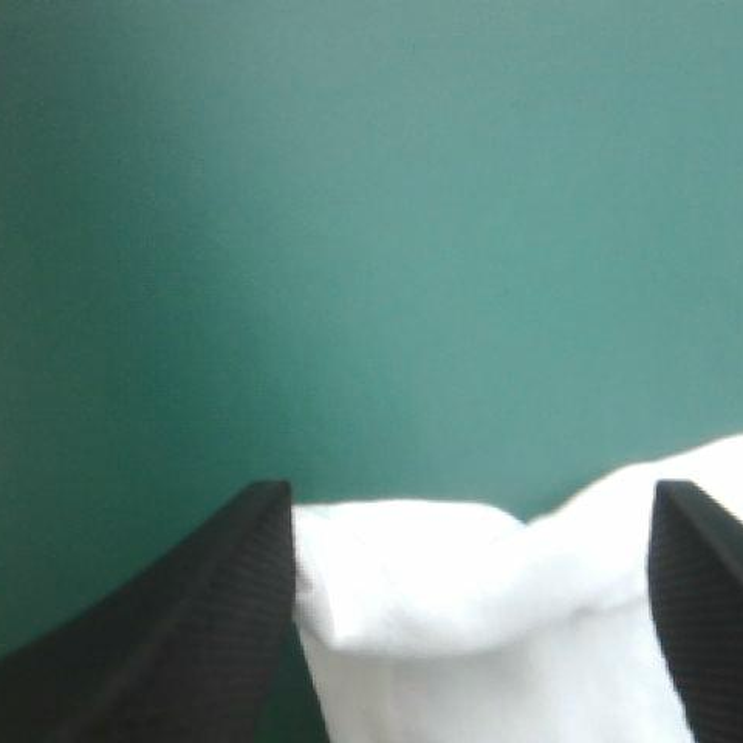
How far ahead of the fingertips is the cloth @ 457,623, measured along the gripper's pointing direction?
About 4.1 cm.

